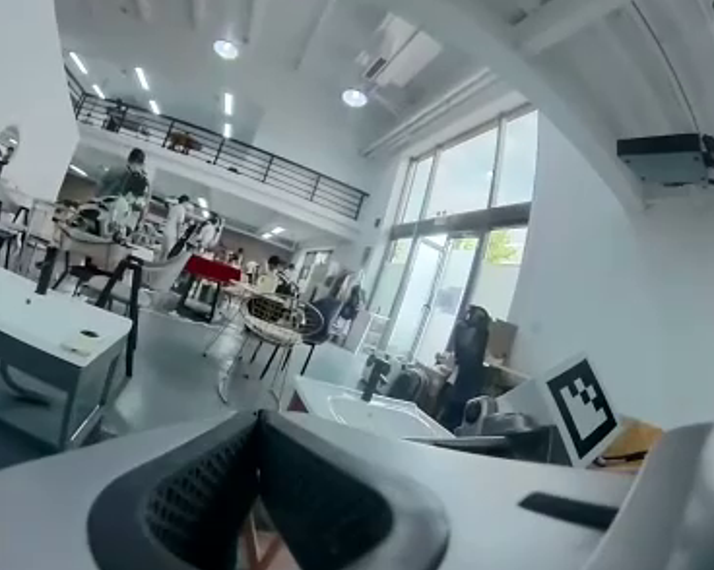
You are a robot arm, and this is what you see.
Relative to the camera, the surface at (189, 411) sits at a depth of 1.326 m.
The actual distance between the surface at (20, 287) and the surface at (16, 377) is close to 0.326 m.
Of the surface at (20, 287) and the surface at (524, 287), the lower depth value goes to the surface at (20, 287).
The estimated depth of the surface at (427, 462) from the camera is 0.076 m.
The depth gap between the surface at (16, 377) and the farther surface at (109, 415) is 0.389 m.
